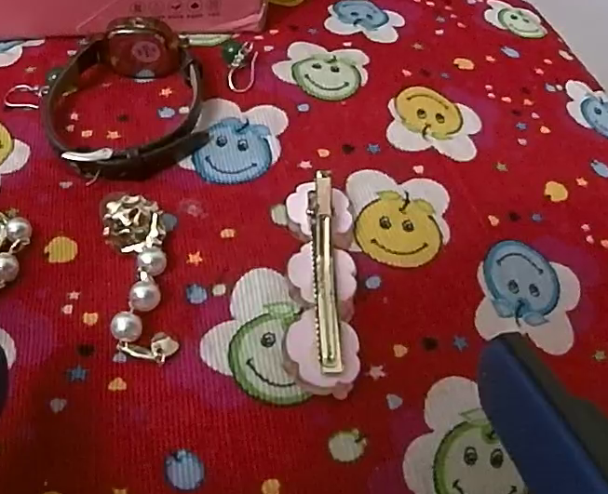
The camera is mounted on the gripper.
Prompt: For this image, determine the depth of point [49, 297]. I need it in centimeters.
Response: 13.8

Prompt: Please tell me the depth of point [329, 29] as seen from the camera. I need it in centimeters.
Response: 23.1

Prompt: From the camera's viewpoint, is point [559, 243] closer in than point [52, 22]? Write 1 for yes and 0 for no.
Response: 1

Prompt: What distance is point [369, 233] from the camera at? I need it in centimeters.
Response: 16.7

